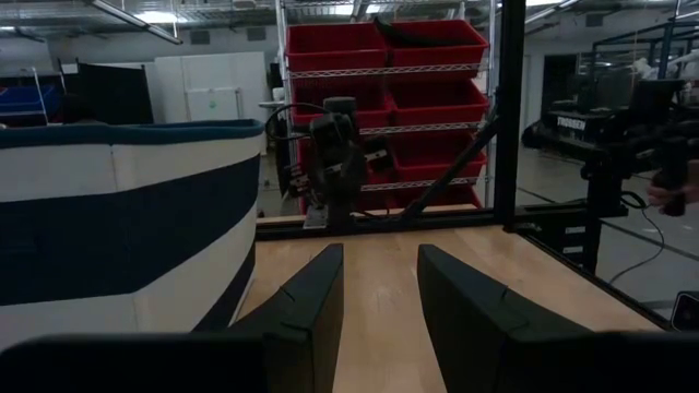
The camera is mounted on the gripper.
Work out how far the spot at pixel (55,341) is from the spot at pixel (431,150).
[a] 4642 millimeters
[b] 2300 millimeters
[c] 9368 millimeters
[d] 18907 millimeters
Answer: b
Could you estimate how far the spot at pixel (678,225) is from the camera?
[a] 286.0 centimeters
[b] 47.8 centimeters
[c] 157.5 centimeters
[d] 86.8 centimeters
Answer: a
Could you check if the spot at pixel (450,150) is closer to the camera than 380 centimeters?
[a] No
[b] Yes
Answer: b
